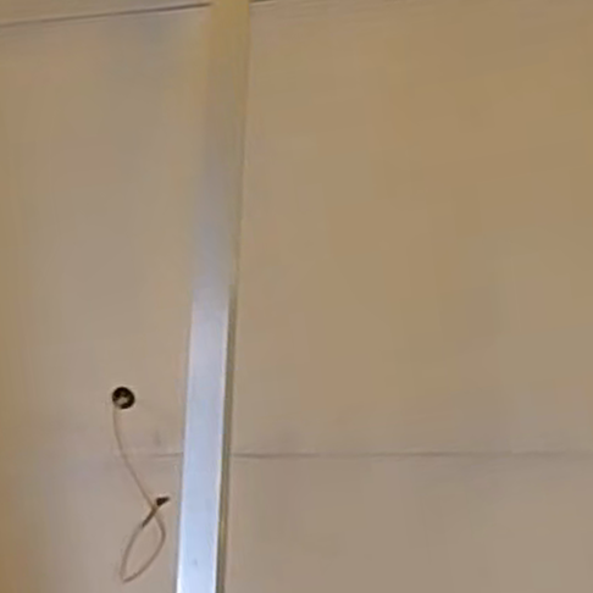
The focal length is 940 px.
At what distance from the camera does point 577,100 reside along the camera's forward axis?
1.54 m

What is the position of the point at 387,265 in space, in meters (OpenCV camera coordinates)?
(0.150, -0.048, 1.600)

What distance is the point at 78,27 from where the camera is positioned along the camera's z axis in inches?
58.98

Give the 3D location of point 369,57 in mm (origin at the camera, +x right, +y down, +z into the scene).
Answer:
(110, -366, 1513)

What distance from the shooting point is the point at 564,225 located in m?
1.65

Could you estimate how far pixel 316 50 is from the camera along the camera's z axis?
4.927 ft

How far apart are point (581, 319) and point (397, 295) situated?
0.37 metres

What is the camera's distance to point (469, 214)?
1.60m

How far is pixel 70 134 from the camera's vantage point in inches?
61.01

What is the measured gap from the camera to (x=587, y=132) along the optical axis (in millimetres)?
1558

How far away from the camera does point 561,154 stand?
1570 mm

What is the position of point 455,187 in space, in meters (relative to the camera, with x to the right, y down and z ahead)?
(0.258, -0.174, 1.583)

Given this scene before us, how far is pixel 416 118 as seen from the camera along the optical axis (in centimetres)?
154.6
